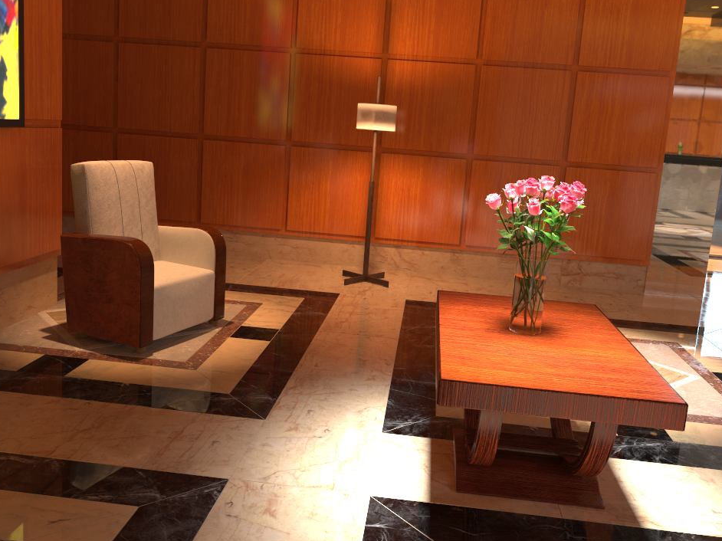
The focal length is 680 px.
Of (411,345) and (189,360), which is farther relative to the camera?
(411,345)

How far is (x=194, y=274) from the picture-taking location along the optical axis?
12.8 ft

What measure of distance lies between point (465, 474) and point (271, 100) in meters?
4.22

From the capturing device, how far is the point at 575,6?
18.0ft

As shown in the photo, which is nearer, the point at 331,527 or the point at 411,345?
the point at 331,527

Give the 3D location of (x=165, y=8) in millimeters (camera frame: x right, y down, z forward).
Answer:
(-1708, -2297, 5854)

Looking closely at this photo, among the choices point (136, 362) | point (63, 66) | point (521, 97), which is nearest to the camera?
point (136, 362)

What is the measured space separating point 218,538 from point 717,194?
17.0 feet

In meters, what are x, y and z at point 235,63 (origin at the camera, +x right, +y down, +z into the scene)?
(-1.10, -1.81, 5.88)

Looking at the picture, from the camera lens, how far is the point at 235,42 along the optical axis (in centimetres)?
585

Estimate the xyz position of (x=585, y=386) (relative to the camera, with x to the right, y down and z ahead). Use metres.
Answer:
(0.68, 0.35, 2.07)

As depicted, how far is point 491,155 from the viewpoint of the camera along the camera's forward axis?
19.1ft

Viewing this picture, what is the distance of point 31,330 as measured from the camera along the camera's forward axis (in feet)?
12.7

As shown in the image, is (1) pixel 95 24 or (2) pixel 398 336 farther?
(1) pixel 95 24

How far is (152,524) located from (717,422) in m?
2.57

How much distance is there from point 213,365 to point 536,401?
1.96 metres

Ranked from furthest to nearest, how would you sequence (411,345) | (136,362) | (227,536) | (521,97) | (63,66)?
1. (63,66)
2. (521,97)
3. (411,345)
4. (136,362)
5. (227,536)

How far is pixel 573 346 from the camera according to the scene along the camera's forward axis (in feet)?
8.05

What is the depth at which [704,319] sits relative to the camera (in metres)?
5.14

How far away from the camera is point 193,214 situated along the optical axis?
20.3 feet

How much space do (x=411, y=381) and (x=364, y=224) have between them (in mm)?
2753

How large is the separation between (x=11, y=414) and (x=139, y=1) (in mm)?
4255

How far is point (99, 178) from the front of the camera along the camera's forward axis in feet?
12.3
